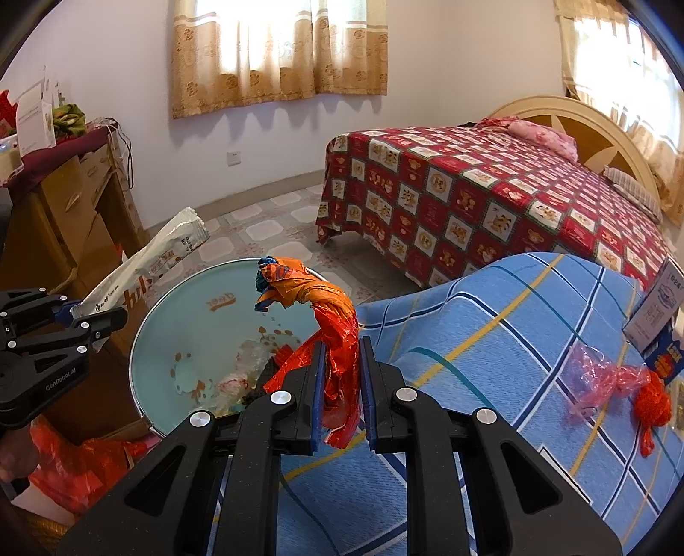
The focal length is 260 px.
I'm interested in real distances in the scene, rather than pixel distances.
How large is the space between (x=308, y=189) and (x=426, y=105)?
1.494 m

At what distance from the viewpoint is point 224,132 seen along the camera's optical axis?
127.0cm

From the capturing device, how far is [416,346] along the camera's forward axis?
21.5 cm

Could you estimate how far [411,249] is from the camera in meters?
0.846

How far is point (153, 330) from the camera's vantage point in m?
0.227

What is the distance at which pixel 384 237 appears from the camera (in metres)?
0.931

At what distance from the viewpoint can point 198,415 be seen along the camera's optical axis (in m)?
0.062

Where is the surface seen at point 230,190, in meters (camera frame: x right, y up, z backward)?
(-0.691, 0.576, -1.531)

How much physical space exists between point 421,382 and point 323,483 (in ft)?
0.325

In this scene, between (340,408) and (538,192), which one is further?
(538,192)

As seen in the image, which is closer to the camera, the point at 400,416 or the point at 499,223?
the point at 400,416

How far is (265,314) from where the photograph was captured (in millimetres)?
342

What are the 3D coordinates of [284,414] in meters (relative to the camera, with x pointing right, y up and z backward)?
(-0.016, -0.039, -0.069)

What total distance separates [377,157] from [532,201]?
19.72 inches

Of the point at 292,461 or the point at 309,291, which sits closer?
the point at 309,291

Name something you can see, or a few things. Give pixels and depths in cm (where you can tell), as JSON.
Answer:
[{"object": "blue checked cover", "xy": [491, 342], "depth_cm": 19.0}, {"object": "red quilt", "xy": [470, 183], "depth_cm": 56.3}, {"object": "red net scrap", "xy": [652, 406]}, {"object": "red bag", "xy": [81, 466]}, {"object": "twisted orange-red plastic wrapper", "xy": [329, 308], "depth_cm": 12.4}, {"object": "white wrapper", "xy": [157, 265], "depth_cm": 18.1}]

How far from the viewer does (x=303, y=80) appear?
1244 mm

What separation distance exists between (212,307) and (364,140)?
0.751 m
